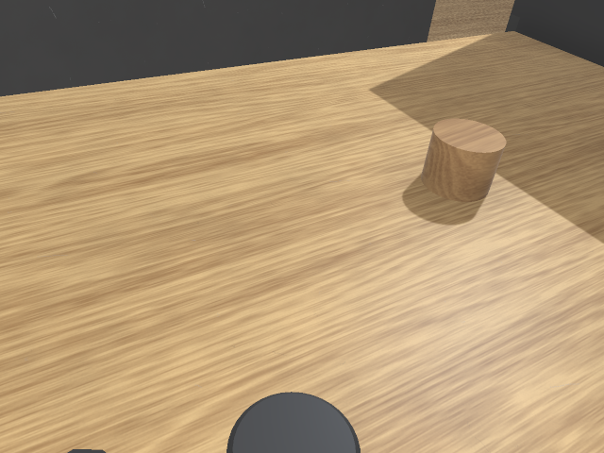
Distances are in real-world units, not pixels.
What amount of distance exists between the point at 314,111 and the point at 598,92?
27.8 cm

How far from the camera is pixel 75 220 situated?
269mm

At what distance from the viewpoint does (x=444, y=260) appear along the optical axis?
0.27m

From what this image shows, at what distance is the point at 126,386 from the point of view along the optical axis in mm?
194

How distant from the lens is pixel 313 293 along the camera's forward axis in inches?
9.45

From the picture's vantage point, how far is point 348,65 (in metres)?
0.48

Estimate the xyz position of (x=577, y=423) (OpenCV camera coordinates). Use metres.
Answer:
(0.105, 0.075, 0.197)

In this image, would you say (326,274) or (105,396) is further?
(326,274)

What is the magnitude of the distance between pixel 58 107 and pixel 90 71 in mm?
198

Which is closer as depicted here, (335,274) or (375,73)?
(335,274)

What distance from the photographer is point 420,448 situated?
0.18 m

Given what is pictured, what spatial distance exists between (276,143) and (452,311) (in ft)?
0.56

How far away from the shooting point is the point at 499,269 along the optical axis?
0.27 metres

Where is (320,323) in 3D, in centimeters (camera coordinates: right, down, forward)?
(0.8, 4.3, 22.6)

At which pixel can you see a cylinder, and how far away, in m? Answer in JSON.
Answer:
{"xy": [462, 159], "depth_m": 0.296}

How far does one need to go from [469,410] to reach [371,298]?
0.07m

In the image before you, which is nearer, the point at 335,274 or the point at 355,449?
the point at 355,449

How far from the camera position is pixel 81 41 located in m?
0.52
